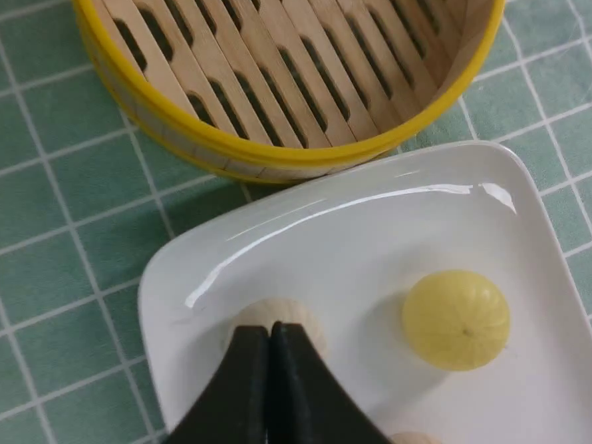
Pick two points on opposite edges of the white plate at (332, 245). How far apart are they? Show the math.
True size ≈ 24.8 cm
Opposite edges: (140, 293), (575, 293)
Size in pixels = 575 - 140 = 435 px
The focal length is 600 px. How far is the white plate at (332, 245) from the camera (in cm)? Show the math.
Distance = focal length * true size / size in pixels = 600 * 24.8 / 435 = 34.2 cm
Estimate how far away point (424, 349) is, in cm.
31.3
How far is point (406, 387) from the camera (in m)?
0.334
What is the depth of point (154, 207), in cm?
33.5
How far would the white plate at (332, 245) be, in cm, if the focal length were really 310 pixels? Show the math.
Distance = focal length * true size / size in pixels = 310 * 24.8 / 435 = 17.7 cm
